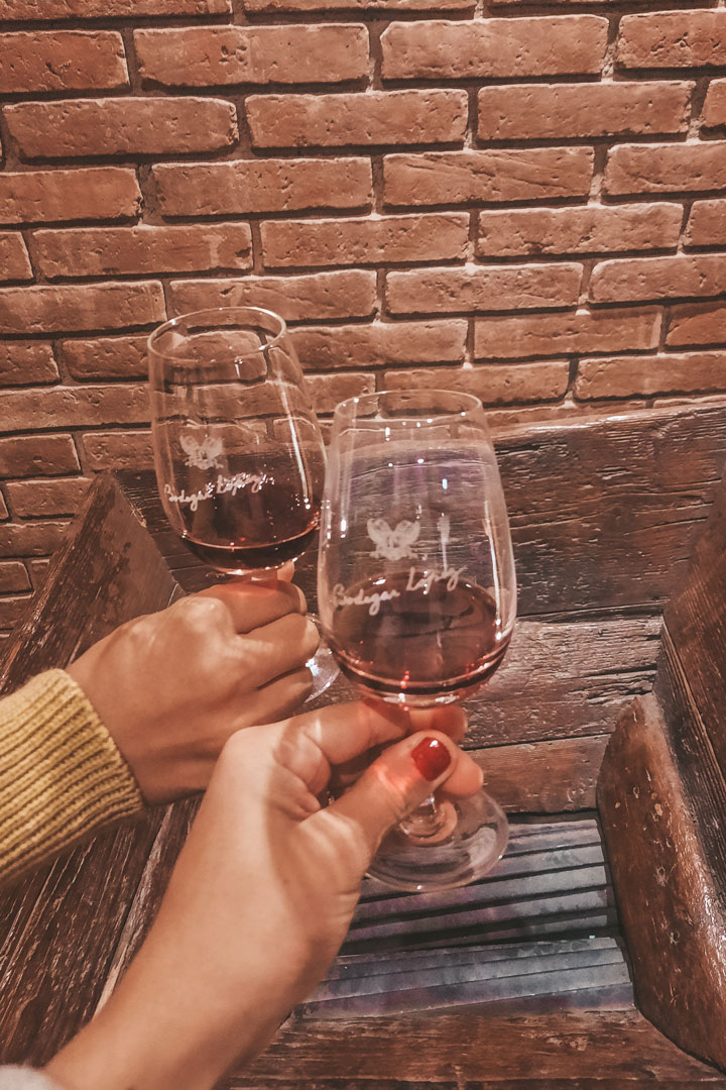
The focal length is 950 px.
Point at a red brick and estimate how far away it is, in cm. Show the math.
Location: (251, 56)
Opposite edges: (138, 58), (367, 53)
Apparent size = sqrt((367 - 138)^2 + (58 - 53)^2) = 229 px
Real size: about 20.5 cm
Depth = focal length * real size / apparent size = 950 * 20.5 / 229 = 85.0 cm
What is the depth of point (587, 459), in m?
0.66
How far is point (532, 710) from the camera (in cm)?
65.4
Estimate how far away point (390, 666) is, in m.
0.41
